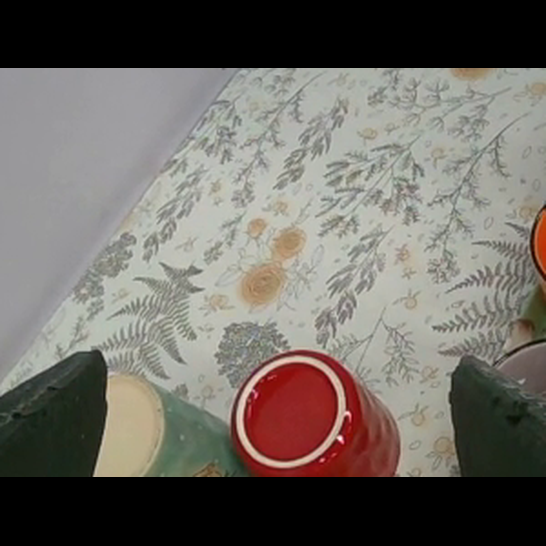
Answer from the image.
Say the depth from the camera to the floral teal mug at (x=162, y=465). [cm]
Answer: 38.3 centimeters
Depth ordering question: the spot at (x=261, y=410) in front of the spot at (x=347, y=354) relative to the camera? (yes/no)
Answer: Yes
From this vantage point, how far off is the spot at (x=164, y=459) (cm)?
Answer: 38.4 centimeters
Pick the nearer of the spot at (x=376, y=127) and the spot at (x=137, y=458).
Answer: The spot at (x=137, y=458)
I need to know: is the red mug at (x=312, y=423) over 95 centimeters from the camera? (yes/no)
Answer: No
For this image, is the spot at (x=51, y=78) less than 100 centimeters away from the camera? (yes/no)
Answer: Yes
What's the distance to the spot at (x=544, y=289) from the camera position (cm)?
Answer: 39.9 centimeters
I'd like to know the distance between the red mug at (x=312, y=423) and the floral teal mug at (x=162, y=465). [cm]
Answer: 8.7 centimeters
